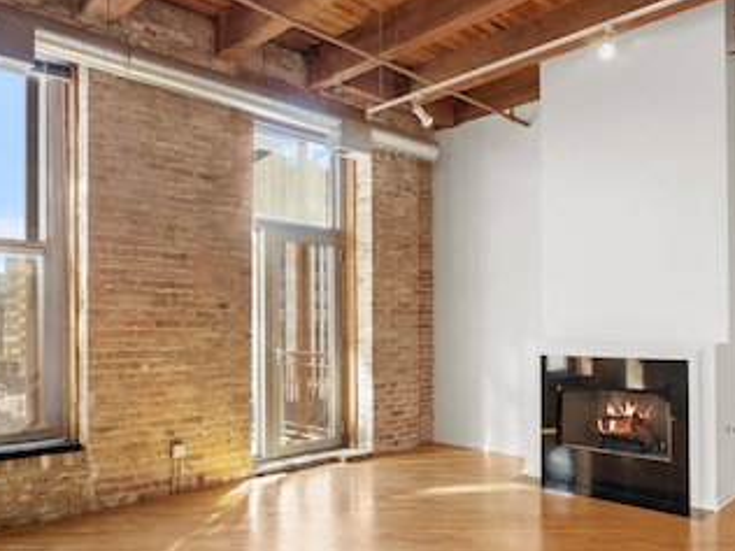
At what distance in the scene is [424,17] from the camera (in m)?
5.15

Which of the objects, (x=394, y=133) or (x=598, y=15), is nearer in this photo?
(x=598, y=15)

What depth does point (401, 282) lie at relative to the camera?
22.7 ft

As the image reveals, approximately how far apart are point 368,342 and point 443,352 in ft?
3.47

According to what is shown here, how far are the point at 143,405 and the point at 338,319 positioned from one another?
7.66ft

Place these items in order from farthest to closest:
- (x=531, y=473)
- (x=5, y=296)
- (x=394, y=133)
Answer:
(x=394, y=133), (x=531, y=473), (x=5, y=296)

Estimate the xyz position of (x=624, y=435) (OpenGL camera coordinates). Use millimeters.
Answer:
(1984, -1247, -4976)

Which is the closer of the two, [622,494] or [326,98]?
[622,494]

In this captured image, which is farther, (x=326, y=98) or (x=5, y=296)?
(x=326, y=98)

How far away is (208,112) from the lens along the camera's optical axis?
17.7 feet

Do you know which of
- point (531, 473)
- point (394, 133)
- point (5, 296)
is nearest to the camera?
point (5, 296)

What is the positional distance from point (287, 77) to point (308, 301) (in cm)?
206

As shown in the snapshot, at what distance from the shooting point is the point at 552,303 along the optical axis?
5.53 meters

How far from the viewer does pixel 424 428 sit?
7.13 meters

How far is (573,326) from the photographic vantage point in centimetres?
537

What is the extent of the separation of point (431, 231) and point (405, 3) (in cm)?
271

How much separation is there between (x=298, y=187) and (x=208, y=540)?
3.61 m

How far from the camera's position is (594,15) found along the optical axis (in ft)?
16.5

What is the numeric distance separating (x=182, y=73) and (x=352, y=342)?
303 centimetres

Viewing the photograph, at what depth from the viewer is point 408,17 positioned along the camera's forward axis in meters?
5.27

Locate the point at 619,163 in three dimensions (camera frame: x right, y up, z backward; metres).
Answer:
(1.98, 0.86, -5.22)

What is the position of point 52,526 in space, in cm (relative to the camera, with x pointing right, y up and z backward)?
(-205, -164, -423)

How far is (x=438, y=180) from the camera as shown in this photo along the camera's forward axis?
7.43 m
